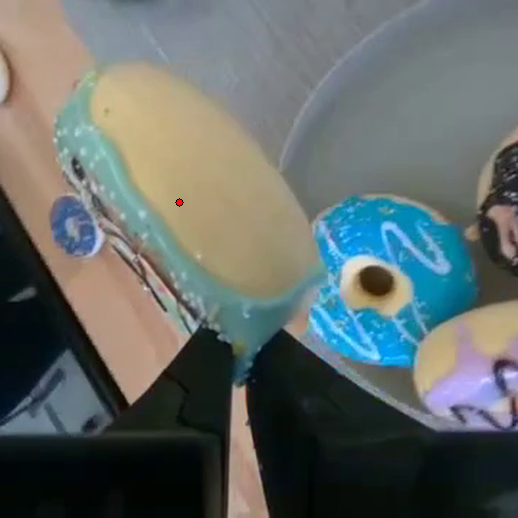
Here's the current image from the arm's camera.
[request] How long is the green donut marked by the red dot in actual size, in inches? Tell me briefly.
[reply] That's around 2.6 in.
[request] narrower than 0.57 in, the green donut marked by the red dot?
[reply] No
